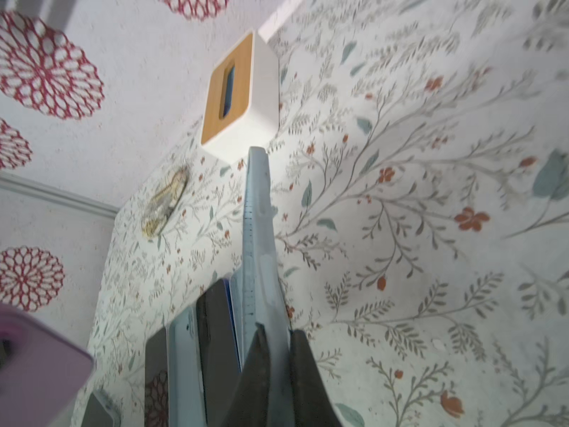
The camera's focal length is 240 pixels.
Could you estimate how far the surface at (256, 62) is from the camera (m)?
Around 0.350 metres
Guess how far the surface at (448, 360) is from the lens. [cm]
Around 16.3 centimetres
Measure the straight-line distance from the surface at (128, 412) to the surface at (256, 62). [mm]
Around 564 millimetres
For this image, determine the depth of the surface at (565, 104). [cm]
Around 16.1 centimetres
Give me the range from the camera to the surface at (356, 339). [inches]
Around 8.0 inches
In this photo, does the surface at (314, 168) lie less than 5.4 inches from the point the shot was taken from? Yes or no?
No
